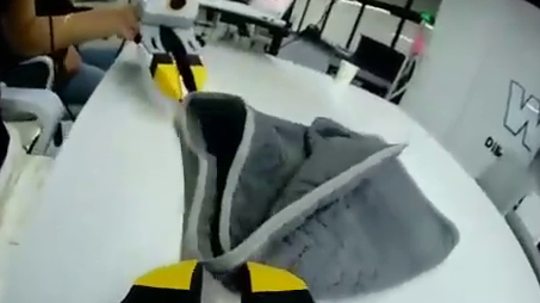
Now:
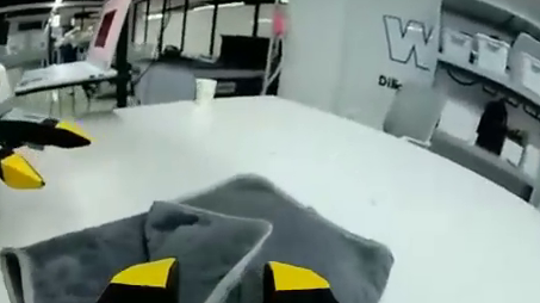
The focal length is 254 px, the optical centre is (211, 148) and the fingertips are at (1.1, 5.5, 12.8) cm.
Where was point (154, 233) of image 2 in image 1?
[315, 135]
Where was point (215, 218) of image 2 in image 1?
[362, 138]
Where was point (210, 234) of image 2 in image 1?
[360, 145]
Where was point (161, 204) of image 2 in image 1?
[325, 119]
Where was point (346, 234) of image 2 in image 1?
[431, 206]
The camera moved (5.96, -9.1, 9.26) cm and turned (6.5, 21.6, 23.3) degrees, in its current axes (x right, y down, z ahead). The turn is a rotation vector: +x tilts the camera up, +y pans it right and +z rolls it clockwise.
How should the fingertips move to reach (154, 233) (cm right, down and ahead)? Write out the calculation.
In image 1: (315, 135)
Lens distortion: too large to triangulate
Estimated depth ≈ 23.5 cm
Right of the camera ≈ -5.7 cm
Down from the camera ≈ 8.3 cm
From the fingertips = (right, down, depth) − fingertips = (-5.7, 8.3, 23.5) − (1.1, 5.5, 12.8) = (-6.8, 2.8, 10.7) cm
Between the fingers? no
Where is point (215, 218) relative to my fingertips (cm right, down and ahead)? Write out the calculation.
In image 1: (362, 138)
Lens distortion: too large to triangulate
Estimated depth ≈ 22.6 cm
Right of the camera ≈ 0.3 cm
Down from the camera ≈ 6.4 cm
From the fingertips = (right, down, depth) − fingertips = (0.3, 6.4, 22.6) − (1.1, 5.5, 12.8) = (-0.8, 0.9, 9.8) cm
Between the fingers? no
